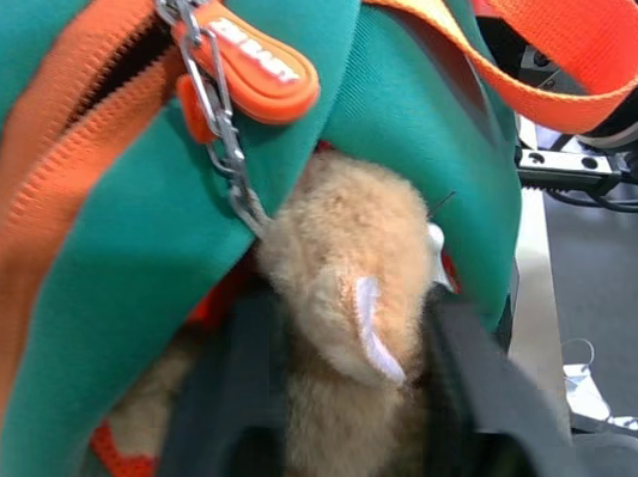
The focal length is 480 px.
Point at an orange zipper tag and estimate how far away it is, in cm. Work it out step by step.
Location: (272, 79)
Edges: (202, 39), (311, 107)
Size in pixels = √((311 - 202)² + (107 - 39)²) = 128 px
True size ≈ 1.8 cm
Distance = focal length · true size / size in pixels = 480 · 1.8 / 128 = 6.8 cm
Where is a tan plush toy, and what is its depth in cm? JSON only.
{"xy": [346, 252], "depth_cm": 6.9}
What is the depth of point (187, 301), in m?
0.073
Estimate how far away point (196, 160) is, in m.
0.071
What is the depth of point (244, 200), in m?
0.073
